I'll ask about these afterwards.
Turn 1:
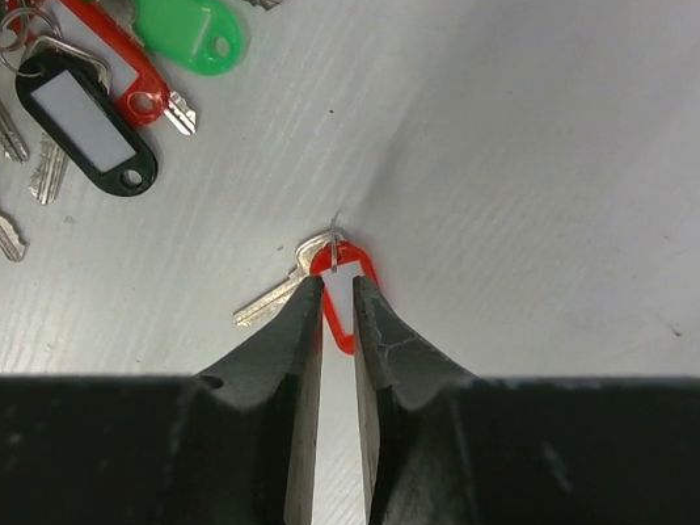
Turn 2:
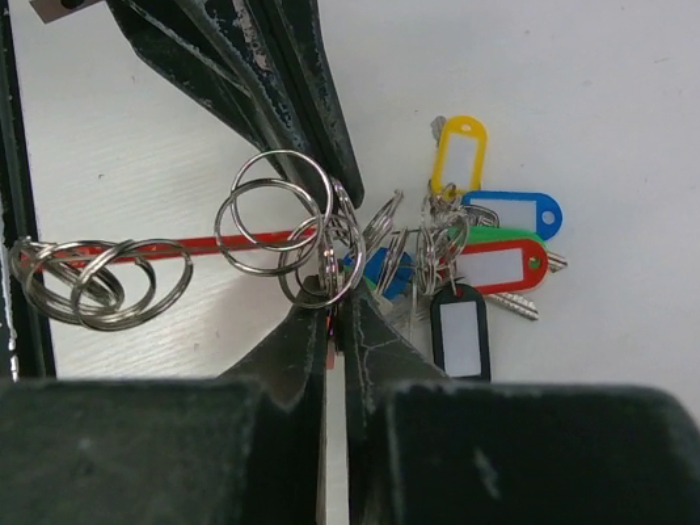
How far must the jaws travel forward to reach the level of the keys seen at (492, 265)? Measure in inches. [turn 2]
1.7
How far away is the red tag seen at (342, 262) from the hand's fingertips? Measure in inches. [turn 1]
1.2
